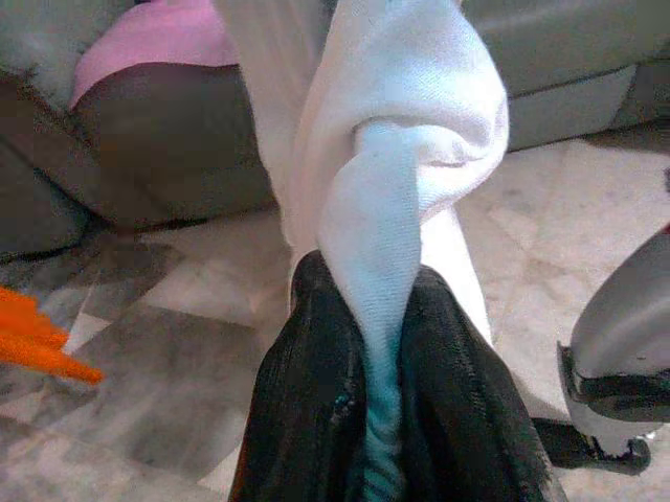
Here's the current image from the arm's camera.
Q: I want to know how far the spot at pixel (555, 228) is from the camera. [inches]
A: 35.6 in.
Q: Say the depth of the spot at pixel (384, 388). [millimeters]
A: 66 mm.
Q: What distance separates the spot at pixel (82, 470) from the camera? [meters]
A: 0.779 m.
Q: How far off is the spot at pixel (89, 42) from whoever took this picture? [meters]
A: 0.859 m.
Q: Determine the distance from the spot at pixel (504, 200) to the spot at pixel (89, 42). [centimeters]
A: 94.6 cm.
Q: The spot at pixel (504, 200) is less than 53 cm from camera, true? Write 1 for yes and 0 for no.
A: 0
